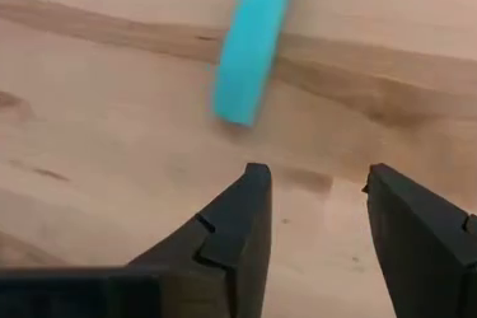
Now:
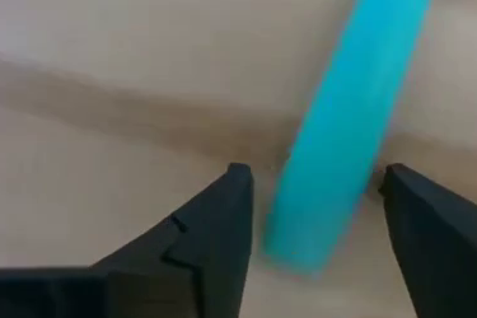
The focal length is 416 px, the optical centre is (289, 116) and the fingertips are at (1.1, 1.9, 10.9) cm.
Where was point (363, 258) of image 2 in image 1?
[283, 123]
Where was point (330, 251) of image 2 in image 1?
[253, 108]
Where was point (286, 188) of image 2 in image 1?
[224, 71]
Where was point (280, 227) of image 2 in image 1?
[221, 90]
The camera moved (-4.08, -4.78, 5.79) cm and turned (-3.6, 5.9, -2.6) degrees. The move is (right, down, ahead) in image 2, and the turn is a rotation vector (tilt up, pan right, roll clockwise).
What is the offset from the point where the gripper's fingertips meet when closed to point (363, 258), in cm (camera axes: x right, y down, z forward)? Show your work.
In image 1: (283, 123)
Lens distortion: small
Without the rotation = (283, 123) rotated by (3.6, -5.9, 2.6) degrees = (240, 96)
Shift in y = 96 - 258 = -162 px
Pixels from centre = 96 - 116 = -20 px
Depth = (focal length · move down - pixels from centre · move ahead) / shift = (416 · (-4.78) - (-20) · 5.79) / (-162) = (-1988.48 - (-115.8)) / (-162) = -1872.68 / (-162) = 11.6 cm
Right of the camera = (x - centre x) · depth / focal length = (363 - 289) · 11.6 / 416 = 2.1 cm
Down from the camera = (y - centre y) · depth / focal length = (258 - 116) · 11.6 / 416 = 4.0 cm
Offset = (right, down, depth) - fingertips = (2.1, 4.0, 11.6) - (1.1, 1.9, 10.9) = (1.0, 2.1, 0.7) cm
Between the fingers? no
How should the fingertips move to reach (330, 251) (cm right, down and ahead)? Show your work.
In image 1: (253, 108)
Lens distortion: small
Without the rotation = (253, 108) rotated by (3.6, -5.9, 2.6) degrees = (210, 79)
Shift in y = 79 - 251 = -172 px
Pixels from centre = 79 - 116 = -37 px
Depth = (focal length · move down - pixels from centre · move ahead) / shift = (416 · (-4.78) - (-37) · 5.79) / (-172) = (-1988.48 - (-214.23)) / (-172) = -1774.25 / (-172) = 10.3 cm
Right of the camera = (x - centre x) · depth / focal length = (330 - 289) · 10.3 / 416 = 1.0 cm
Down from the camera = (y - centre y) · depth / focal length = (251 - 116) · 10.3 / 416 = 3.3 cm
Offset = (right, down, depth) - fingertips = (1.0, 3.3, 10.3) - (1.1, 1.9, 10.9) = (-0.1, 1.4, -0.6) cm
Between the fingers? maybe
